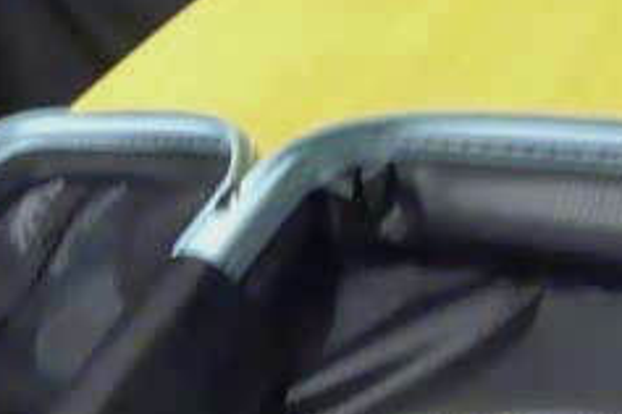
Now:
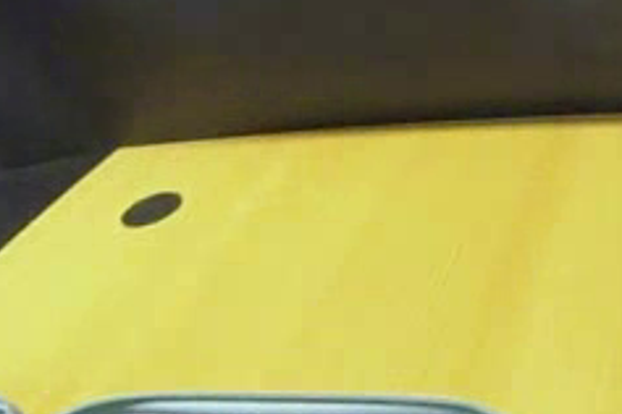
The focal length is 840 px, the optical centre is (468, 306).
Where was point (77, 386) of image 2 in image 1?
[314, 111]
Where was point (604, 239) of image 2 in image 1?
out of view
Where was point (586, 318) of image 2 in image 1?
out of view
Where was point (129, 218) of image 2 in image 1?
out of view
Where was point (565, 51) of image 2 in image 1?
out of view
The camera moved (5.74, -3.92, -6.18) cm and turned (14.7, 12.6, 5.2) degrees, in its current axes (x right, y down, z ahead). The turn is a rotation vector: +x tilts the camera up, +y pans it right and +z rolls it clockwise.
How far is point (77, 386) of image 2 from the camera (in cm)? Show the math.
Match in image 1: (314, 111)
Lens distortion: too large to triangulate
Estimated depth ≈ 48.5 cm
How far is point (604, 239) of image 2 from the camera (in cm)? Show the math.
Match in image 1: out of view, so can't triangulate
Estimated depth ≈ 53.8 cm
